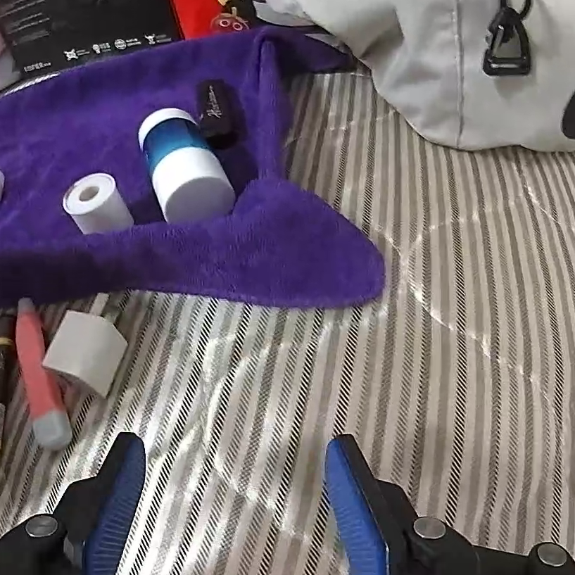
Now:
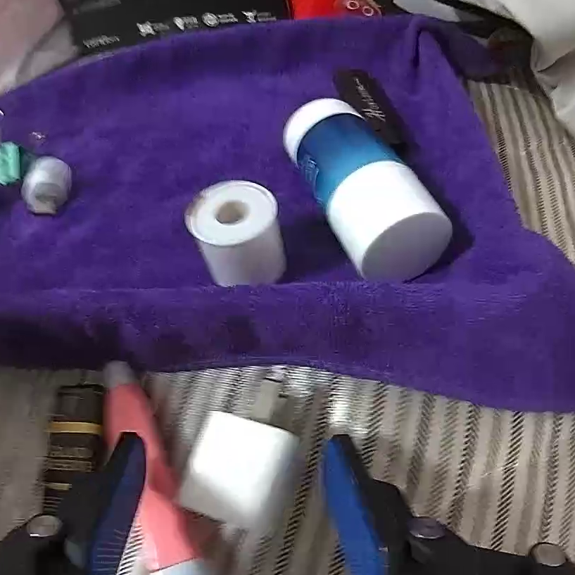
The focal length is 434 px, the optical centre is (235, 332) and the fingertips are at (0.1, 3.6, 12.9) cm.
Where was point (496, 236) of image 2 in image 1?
[253, 185]
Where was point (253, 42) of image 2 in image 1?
[139, 66]
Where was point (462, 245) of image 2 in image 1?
[242, 197]
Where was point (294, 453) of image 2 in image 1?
[110, 334]
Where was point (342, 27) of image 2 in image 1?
[207, 45]
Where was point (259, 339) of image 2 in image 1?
[100, 270]
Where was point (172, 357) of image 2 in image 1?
[55, 291]
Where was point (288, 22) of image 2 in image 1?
[173, 44]
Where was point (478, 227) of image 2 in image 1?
[249, 182]
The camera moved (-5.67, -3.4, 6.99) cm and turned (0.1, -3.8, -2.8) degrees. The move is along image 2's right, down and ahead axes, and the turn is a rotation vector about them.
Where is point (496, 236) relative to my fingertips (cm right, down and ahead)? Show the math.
In image 1: (253, 185)
Lens distortion: too large to triangulate
Depth ≈ 11.4 cm
Right of the camera ≈ 8.0 cm
Down from the camera ≈ -3.0 cm
From the fingertips = (right, down, depth) − fingertips = (8.0, -3.0, 11.4) − (0.1, 3.6, 12.9) = (7.9, -6.6, -1.5) cm
Between the fingers? no
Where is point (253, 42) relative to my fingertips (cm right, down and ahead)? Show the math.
In image 1: (139, 66)
Lens distortion: too large to triangulate
Depth ≈ 22.4 cm
Right of the camera ≈ 1.1 cm
Down from the camera ≈ -17.9 cm
From the fingertips = (right, down, depth) − fingertips = (1.1, -17.9, 22.4) − (0.1, 3.6, 12.9) = (1.0, -21.5, 9.5) cm
Between the fingers? no
